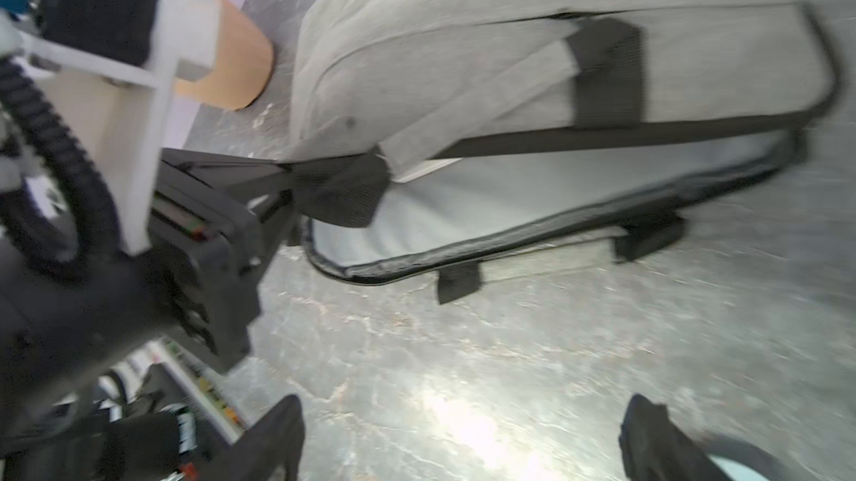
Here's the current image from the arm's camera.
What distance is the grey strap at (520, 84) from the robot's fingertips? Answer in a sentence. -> The straight-line distance between the gripper tips and the grey strap is 14.0 cm.
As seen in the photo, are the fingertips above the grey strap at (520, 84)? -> No.
